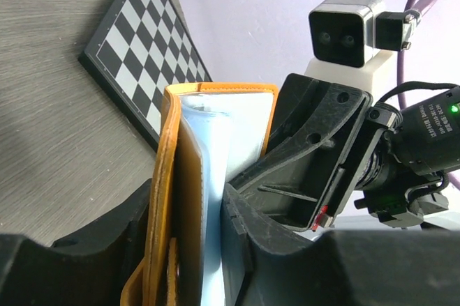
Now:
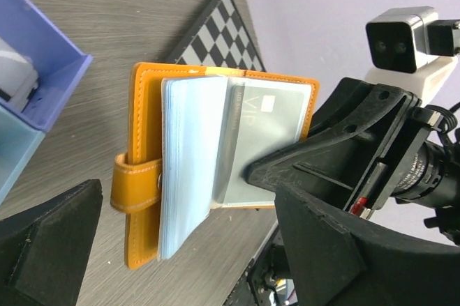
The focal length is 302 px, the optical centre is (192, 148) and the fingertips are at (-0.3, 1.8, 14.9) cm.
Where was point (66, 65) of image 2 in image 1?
out of view
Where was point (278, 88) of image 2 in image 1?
[237, 101]
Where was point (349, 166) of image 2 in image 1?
[309, 175]
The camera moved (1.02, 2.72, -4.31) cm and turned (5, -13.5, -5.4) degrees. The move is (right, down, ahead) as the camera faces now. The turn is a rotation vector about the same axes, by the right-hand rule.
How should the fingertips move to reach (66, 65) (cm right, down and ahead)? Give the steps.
Same point in image 1: out of view, so can't triangulate
Depth by eye: about 24.1 cm
Right of the camera = (x - centre x) * depth / focal length = (66 - 192) * 24.1 / 302 = -10.1 cm
Down from the camera = (y - centre y) * depth / focal length = (65 - 148) * 24.1 / 302 = -6.6 cm
From the fingertips = (right, down, depth) - fingertips = (-10.1, -6.6, 24.1) - (-0.3, 1.8, 14.9) = (-9.8, -8.4, 9.2) cm
Would the fingertips close on that exact spot? no
